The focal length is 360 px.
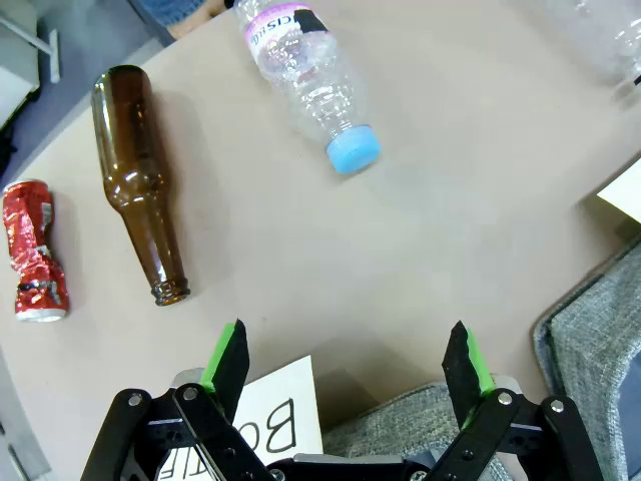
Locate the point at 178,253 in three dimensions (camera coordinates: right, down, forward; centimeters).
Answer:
(-10.2, 0.5, 24.9)

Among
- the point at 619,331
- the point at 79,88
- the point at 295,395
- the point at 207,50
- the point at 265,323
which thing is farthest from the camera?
the point at 79,88

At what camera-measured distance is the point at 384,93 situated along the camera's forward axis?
250mm

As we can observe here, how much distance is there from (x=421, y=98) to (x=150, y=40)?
1.578 m

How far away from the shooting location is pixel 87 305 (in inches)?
10.77

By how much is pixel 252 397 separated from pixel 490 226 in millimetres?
194

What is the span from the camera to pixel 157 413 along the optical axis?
92 mm

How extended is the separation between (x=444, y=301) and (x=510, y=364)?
0.221 ft

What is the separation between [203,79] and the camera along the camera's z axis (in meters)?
0.275

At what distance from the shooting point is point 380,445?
16.9 centimetres

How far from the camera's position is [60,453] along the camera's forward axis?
0.881 feet

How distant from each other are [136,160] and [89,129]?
12.4cm

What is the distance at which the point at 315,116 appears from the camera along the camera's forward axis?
0.220 m

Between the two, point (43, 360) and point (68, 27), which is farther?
point (68, 27)

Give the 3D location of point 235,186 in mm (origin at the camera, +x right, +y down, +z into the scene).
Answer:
(-62, -43, 260)

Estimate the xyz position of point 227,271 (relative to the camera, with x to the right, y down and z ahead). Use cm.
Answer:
(-6.7, 1.8, 25.5)

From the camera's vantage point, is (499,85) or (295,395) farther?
(499,85)

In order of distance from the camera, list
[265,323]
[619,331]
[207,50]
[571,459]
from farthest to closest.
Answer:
[207,50]
[265,323]
[619,331]
[571,459]

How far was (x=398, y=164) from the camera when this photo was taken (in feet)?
0.800

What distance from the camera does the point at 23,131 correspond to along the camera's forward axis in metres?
1.426

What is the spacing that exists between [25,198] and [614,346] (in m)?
0.440

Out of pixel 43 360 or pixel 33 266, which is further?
pixel 43 360

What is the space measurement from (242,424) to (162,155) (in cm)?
20.4
